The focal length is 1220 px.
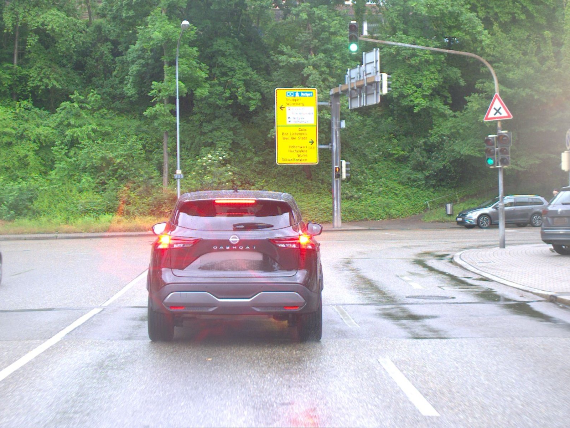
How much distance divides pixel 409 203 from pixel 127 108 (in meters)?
17.9

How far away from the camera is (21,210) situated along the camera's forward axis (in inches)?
2286

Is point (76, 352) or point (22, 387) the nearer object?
point (22, 387)

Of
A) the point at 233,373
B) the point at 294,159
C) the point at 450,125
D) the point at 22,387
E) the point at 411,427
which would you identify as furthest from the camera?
the point at 450,125

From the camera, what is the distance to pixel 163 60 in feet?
204

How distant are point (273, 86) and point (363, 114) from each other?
4847 millimetres

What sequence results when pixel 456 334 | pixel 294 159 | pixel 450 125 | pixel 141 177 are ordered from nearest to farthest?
pixel 456 334, pixel 294 159, pixel 141 177, pixel 450 125

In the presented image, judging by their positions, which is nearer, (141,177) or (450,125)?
(141,177)

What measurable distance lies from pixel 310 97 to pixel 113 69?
62.5ft

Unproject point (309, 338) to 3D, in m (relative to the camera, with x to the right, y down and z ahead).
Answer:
(0.24, 1.21, 11.96)

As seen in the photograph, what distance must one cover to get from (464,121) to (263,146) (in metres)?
10.9

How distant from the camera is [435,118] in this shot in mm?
70139

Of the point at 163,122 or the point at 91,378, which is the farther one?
the point at 163,122

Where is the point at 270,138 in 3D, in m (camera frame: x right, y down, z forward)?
(-0.75, -4.02, 65.48)

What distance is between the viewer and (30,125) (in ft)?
202

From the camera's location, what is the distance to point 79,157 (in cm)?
6140

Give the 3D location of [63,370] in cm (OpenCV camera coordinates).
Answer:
(-196, 137, 1076)

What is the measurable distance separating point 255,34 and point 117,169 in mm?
12125

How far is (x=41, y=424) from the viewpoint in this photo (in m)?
8.14

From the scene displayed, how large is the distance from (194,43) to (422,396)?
50.8 metres

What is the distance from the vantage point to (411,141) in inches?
2623

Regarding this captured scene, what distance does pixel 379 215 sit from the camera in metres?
61.7

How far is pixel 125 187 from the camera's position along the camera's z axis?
5981 centimetres
